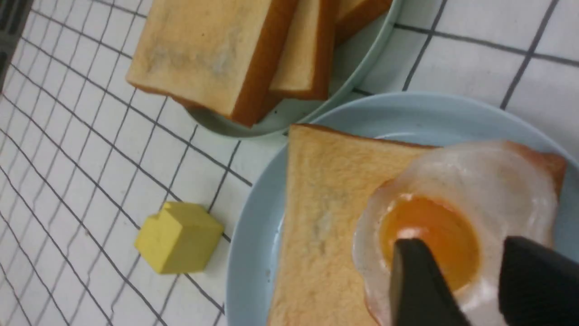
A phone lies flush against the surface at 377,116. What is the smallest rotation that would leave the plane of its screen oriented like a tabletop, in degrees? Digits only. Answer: 63
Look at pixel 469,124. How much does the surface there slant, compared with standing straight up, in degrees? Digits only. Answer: 35
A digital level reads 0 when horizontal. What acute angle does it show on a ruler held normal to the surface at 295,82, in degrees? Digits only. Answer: 87
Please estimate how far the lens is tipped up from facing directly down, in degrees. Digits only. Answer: 40
